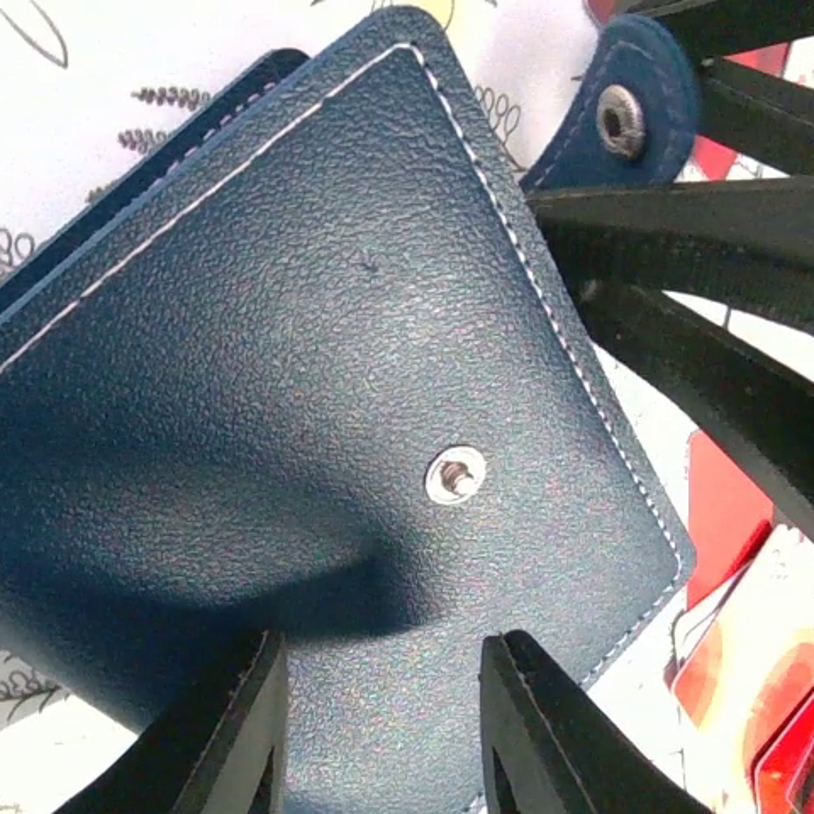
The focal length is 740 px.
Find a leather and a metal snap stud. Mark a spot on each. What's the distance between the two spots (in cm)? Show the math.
Leather: pixel (641, 60), depth: about 10.0 cm
Metal snap stud: pixel (457, 470), depth: about 9.0 cm
Offset across the image: about 6.1 cm
Depth offset = 10.0 - 9.0 = 1.0 cm
Straight-line distance = sqrt(offset across the image^2 + depth offset^2) = sqrt(6.1^2 + 1.0^2) = 6.2 cm
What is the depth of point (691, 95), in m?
0.099
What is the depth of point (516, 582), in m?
0.100
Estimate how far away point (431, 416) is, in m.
0.086
